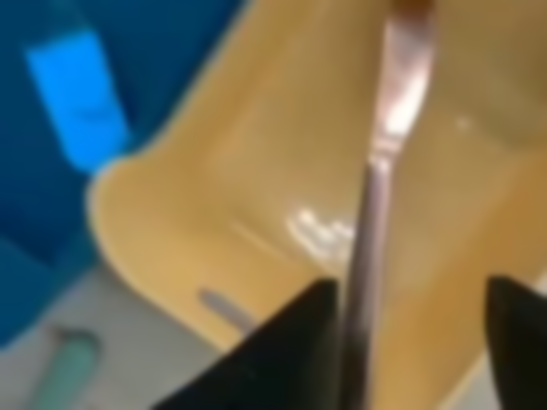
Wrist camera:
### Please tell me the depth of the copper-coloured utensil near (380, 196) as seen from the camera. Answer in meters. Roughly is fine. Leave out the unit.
0.21

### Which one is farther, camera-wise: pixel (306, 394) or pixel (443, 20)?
pixel (443, 20)

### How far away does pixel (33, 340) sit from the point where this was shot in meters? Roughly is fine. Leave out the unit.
0.31

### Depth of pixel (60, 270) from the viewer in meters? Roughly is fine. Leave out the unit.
0.25

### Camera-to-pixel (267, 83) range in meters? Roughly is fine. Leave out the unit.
0.26

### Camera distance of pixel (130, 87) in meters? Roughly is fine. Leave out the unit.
0.28

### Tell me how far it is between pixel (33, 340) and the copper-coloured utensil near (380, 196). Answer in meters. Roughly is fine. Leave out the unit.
0.20

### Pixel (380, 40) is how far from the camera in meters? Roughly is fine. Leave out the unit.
0.25

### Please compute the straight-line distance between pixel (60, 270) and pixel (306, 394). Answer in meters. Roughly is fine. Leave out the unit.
0.20

